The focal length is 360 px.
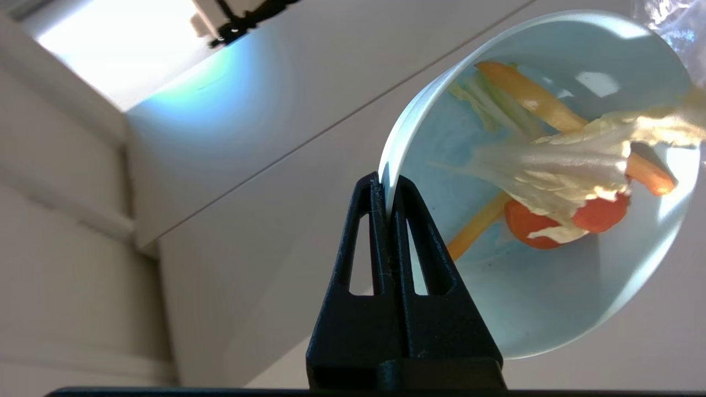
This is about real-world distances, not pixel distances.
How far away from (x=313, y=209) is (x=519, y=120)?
277mm

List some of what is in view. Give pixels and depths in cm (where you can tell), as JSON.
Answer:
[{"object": "scraps", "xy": [557, 170]}, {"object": "dish", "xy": [552, 309], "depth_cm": 18.6}]

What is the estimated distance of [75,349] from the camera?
1.020 feet

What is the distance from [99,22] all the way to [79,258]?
272.2 centimetres

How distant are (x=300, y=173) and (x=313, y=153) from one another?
34 mm

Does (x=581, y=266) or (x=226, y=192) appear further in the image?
(x=226, y=192)

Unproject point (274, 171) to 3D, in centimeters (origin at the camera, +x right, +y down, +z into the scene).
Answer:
(-10.0, -4.4, 46.5)

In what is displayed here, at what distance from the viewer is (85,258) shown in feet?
1.30

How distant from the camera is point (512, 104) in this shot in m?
0.17

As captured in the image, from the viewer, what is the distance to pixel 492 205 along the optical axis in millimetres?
194

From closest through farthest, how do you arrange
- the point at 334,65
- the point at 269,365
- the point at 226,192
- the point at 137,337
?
the point at 269,365 < the point at 137,337 < the point at 226,192 < the point at 334,65

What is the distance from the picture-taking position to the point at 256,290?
38.1cm

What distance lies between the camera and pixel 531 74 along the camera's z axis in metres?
0.17

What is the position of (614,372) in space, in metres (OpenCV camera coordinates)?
(0.192, 0.122, 0.261)

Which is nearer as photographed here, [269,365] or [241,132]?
[269,365]

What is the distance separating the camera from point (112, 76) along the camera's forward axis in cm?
191.6

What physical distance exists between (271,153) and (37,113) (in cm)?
29.8

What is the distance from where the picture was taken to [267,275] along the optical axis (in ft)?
1.27
